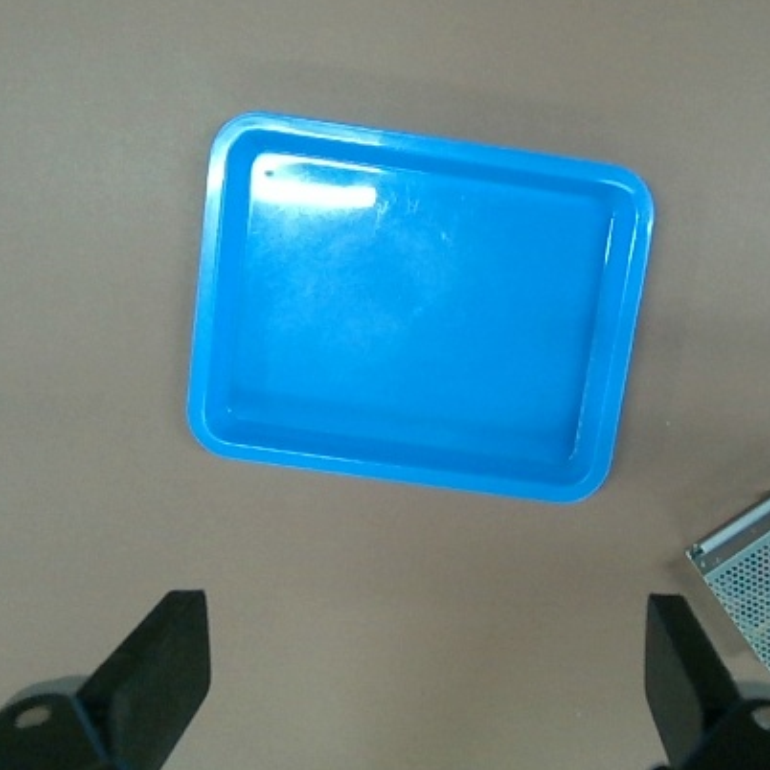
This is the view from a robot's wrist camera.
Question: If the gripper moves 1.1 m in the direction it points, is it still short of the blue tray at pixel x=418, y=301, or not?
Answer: no

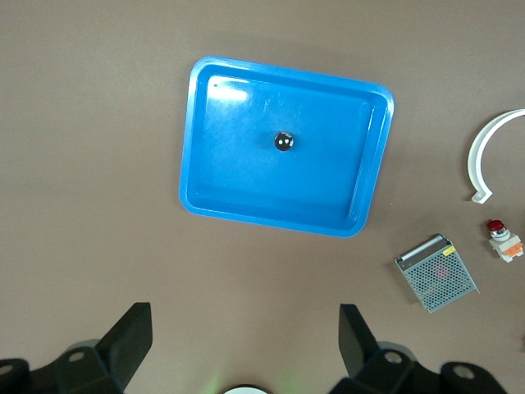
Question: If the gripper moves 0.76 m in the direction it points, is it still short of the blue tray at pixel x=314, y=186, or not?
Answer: no

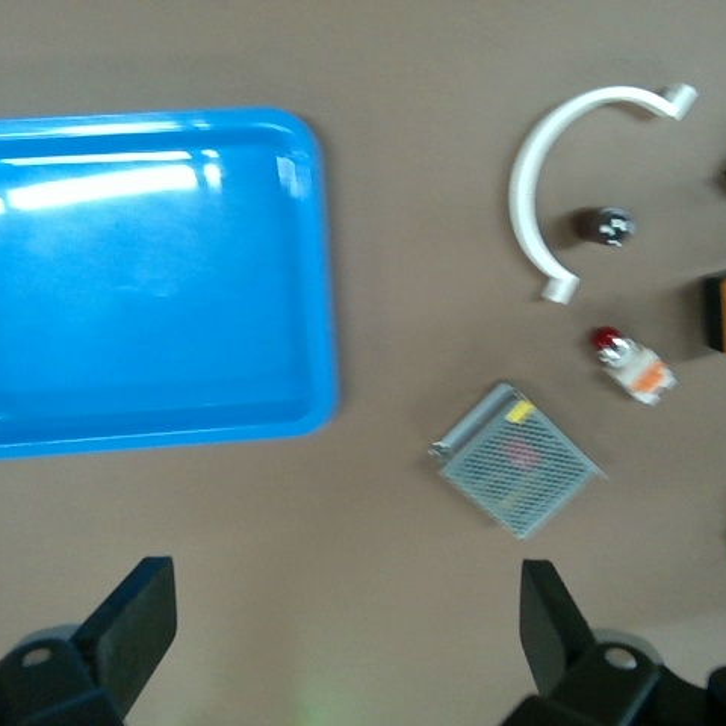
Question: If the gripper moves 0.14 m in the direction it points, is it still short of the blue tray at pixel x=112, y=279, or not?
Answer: yes

